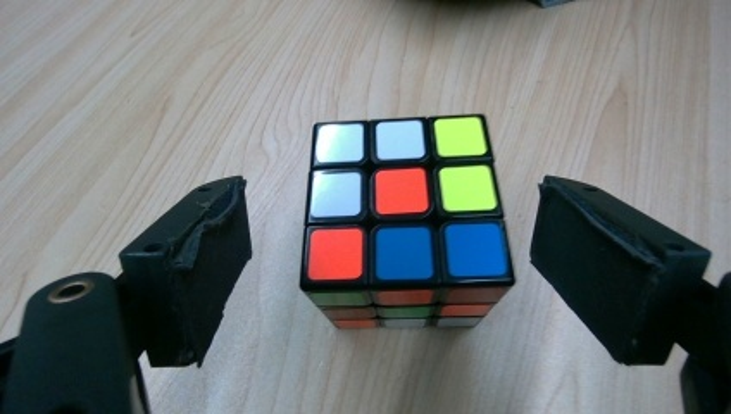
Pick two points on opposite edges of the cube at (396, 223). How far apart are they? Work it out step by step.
Actual size ≈ 5.3 cm
Edge pixels: (304, 228), (502, 218)
Size in the image = √((502 − 304)² + (228 − 218)²) = 198 px
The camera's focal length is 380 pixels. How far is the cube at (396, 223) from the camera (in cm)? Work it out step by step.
Depth = focal length × actual size ÷ size in the image = 380 × 5.3 ÷ 198 = 10.2 cm
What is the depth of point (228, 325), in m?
0.151
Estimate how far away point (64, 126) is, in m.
0.214
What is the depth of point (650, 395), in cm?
12.7
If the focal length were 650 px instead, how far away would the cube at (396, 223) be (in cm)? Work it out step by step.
Depth = focal length × actual size ÷ size in the image = 650 × 5.3 ÷ 198 = 17.4 cm
